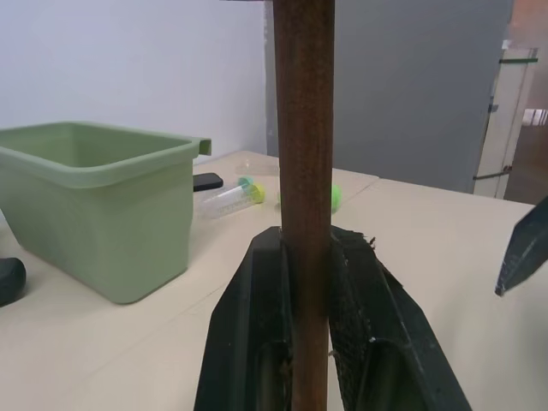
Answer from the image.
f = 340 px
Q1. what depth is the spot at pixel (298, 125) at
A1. 2.8 in

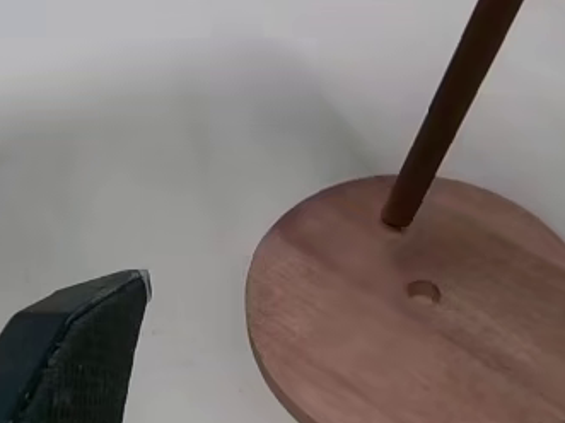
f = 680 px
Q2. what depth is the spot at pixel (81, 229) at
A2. 11.8 in

